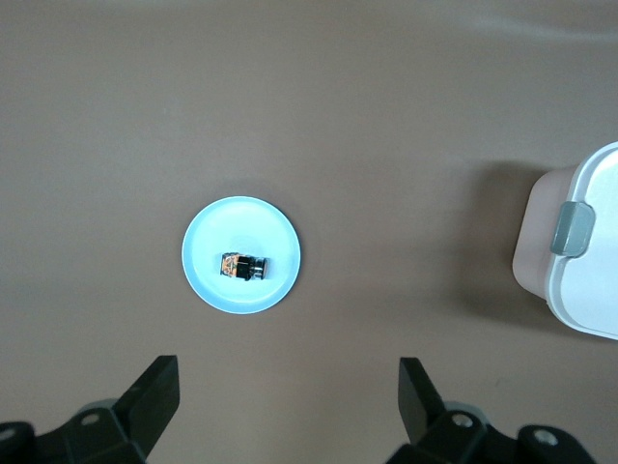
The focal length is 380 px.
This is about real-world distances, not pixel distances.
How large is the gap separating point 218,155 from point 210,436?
18.50 inches

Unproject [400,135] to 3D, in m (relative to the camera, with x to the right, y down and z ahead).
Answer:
(0.138, -0.157, 0.584)

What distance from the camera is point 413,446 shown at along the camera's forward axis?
8.8 centimetres

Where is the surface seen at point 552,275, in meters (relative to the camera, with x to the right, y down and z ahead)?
(0.295, 0.048, 0.455)

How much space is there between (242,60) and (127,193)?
277mm

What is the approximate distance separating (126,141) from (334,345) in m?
0.467

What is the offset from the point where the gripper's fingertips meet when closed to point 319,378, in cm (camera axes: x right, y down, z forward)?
(2.2, 17.4, 45.7)

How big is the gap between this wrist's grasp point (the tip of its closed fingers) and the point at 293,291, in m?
0.445

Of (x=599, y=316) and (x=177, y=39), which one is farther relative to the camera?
(x=177, y=39)

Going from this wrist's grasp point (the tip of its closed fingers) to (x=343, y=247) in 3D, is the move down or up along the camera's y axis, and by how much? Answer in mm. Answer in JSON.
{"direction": "up", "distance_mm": 43}

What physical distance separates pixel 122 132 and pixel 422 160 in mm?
475

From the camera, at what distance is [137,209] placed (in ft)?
1.957

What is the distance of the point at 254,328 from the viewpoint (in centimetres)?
61.4

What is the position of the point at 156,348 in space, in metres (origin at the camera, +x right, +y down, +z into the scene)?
(-0.257, 0.186, 0.618)

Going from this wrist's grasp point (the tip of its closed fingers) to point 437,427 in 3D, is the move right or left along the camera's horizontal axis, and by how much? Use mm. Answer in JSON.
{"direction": "right", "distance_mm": 45}

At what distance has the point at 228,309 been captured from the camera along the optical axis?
1.958 ft

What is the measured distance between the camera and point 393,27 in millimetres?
569

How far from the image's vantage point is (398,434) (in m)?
0.629

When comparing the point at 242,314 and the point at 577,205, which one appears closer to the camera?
the point at 577,205

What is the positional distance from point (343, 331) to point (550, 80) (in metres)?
0.510

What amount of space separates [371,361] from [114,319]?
0.430 m

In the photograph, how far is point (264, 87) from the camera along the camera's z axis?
578 millimetres

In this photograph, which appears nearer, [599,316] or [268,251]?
[599,316]

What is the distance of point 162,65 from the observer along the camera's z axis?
57.5 cm

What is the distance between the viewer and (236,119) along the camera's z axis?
0.583 meters
